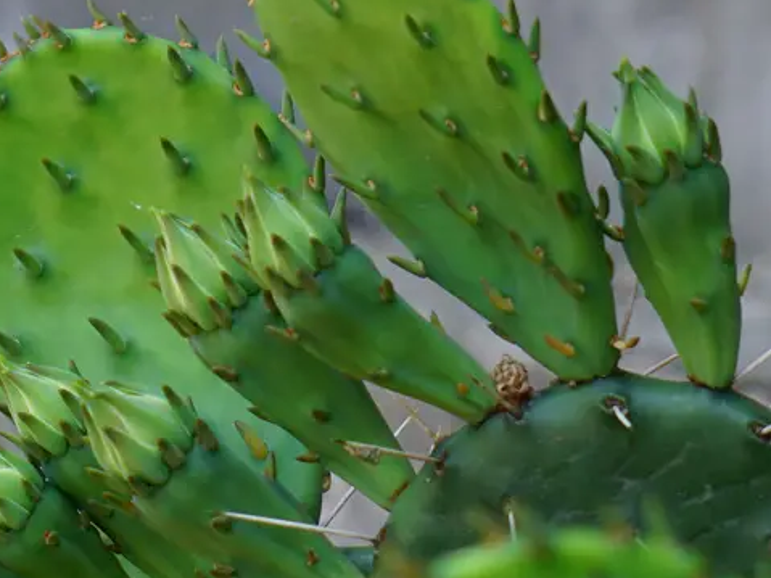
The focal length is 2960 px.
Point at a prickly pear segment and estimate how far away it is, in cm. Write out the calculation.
Location: (95, 206)
Opposite edges: (76, 29), (123, 380)
Span in pixels = √((123 - 76)² + (380 - 29)²) = 354 px
True span ≈ 9.0 cm
Distance = focal length × true span / span in pixels = 2960 × 9.0 / 354 = 75.3 cm
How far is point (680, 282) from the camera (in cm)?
68.6
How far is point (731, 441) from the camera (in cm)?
67.8
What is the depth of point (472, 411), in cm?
68.7
